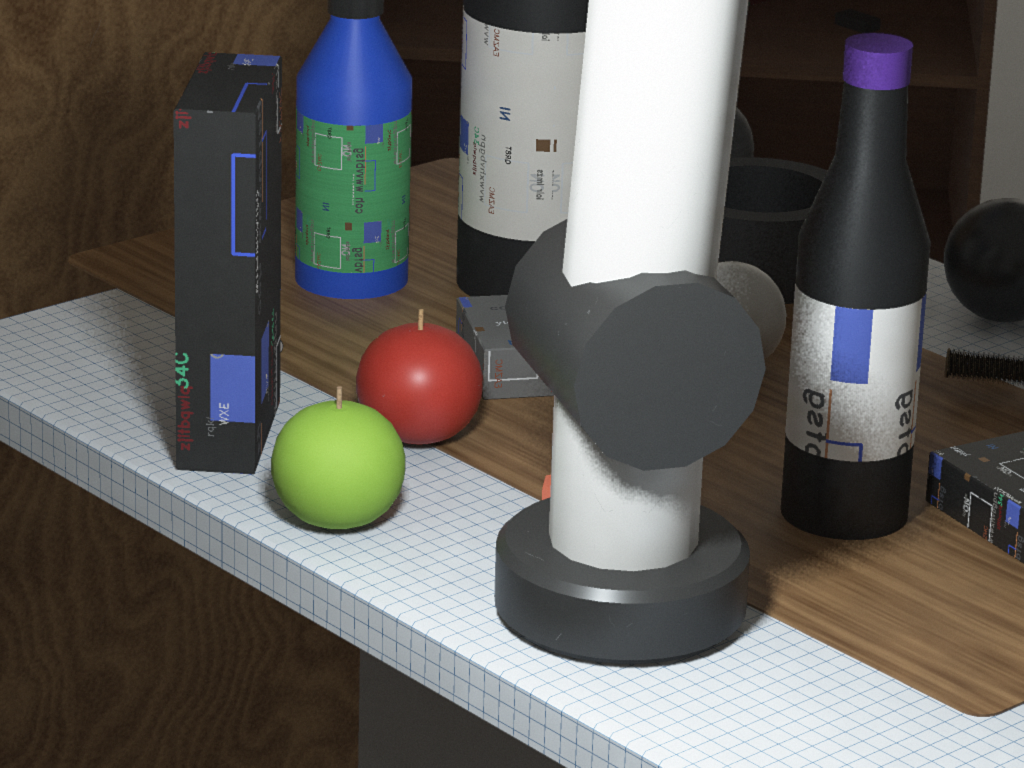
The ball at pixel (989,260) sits 1.85 m from the camera.
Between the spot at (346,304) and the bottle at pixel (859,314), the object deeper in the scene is the spot at (346,304).
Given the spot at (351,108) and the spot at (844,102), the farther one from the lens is the spot at (351,108).
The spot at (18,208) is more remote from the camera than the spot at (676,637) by 0.69 m.
